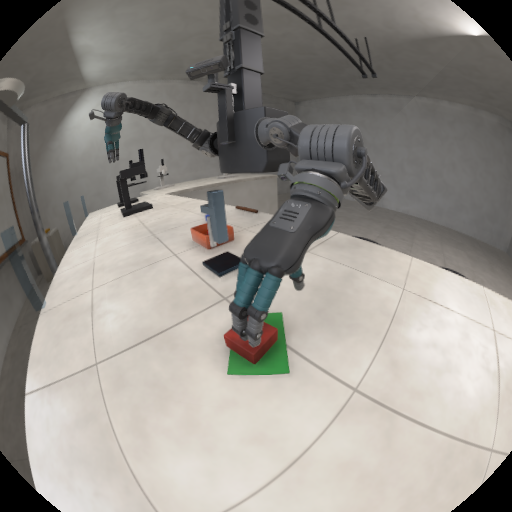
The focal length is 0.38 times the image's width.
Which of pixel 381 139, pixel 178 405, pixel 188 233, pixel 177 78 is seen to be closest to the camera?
pixel 178 405

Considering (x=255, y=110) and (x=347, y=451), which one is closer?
(x=347, y=451)

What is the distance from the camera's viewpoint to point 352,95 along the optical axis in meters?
3.689

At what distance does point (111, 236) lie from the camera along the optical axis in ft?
2.800

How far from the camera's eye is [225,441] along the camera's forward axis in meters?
0.152

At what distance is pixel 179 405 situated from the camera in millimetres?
192

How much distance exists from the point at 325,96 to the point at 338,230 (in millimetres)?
4632

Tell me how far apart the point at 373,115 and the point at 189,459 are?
20.500ft

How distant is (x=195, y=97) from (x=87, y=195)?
3.101 meters

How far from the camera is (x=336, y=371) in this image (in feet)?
0.758

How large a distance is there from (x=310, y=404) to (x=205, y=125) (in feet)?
16.006

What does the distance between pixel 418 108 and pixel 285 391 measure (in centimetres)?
604.3

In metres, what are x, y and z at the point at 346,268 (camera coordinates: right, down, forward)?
(0.240, 0.033, 0.475)

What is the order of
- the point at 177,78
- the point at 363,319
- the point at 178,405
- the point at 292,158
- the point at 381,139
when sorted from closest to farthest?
the point at 178,405
the point at 363,319
the point at 177,78
the point at 381,139
the point at 292,158

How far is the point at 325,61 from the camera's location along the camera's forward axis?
219.0 centimetres

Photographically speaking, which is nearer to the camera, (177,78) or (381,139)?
(177,78)

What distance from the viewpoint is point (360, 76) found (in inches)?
97.89

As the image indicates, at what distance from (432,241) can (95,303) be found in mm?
4236

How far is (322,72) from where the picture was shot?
268.9 cm

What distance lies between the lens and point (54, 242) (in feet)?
6.237

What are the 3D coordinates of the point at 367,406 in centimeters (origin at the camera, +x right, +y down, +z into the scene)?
(14.7, 19.8, 17.1)

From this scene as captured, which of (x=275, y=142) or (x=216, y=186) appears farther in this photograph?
(x=216, y=186)

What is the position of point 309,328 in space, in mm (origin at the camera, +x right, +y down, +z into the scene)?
(93, 126, 313)
